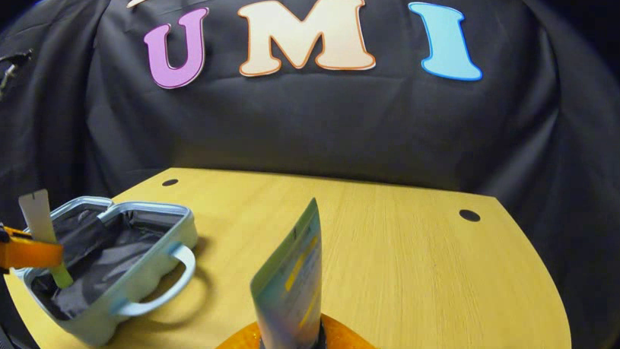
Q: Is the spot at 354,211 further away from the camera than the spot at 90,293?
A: yes
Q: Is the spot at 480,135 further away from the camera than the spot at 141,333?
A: yes
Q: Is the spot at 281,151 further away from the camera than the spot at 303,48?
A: yes
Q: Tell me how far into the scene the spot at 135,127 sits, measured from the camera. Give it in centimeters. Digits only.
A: 76.4
